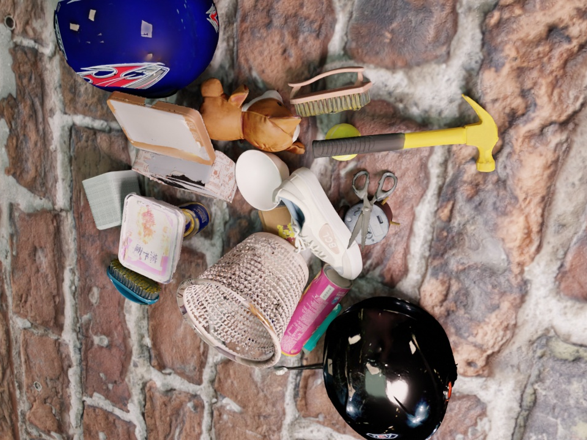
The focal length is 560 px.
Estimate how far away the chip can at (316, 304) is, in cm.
113.1
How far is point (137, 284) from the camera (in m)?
1.281
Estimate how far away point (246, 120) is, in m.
0.957
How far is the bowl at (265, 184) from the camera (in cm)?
106.5
